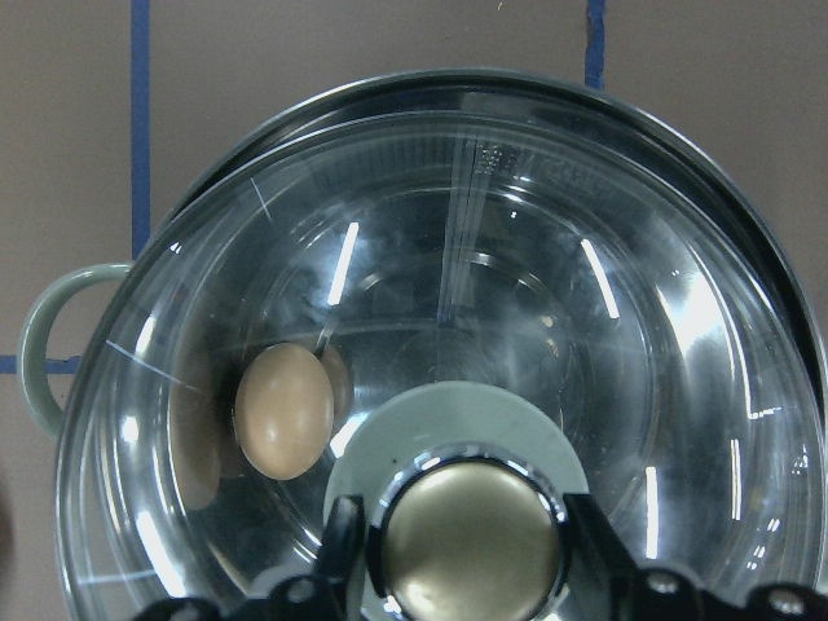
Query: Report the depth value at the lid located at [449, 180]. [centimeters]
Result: 24.3cm
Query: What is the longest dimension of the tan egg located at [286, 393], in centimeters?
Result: 5.8cm
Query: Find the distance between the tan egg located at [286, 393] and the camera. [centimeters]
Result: 25.2cm
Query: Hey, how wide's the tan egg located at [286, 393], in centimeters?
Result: 4.0cm
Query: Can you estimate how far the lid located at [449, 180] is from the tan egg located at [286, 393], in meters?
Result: 0.111m
